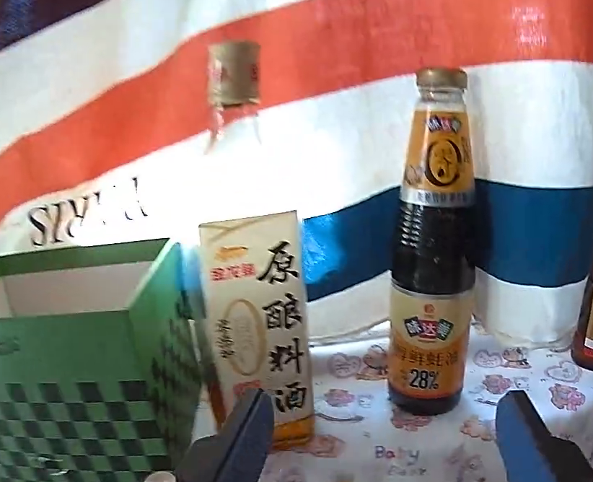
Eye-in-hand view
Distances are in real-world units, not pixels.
The distance separating point 116,258 and point 381,410 is roughly 23.5 centimetres.
The distance separating point 200,314 and point 84,206 is roughly 14.7 centimetres.
The distance separating point 118,167 and point 202,20 is roughly 12.1 centimetres.
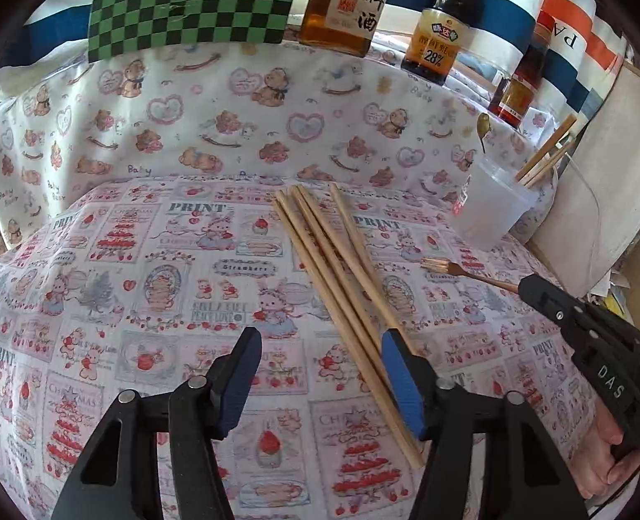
The distance separating point 139,238 and point 282,340 is roughly 14.4 centimetres.
The distance separating point 375,453 and point 228,264 is roughly 15.8 centimetres.
The distance separating point 330,452 and point 183,76 is roughly 29.0 centimetres.
